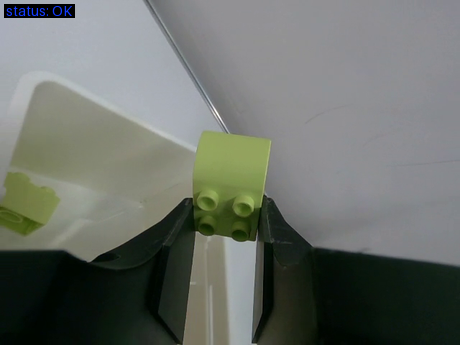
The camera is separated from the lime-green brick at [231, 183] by 5.0 inches.
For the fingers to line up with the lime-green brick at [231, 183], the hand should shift 0.3 inches to the right.
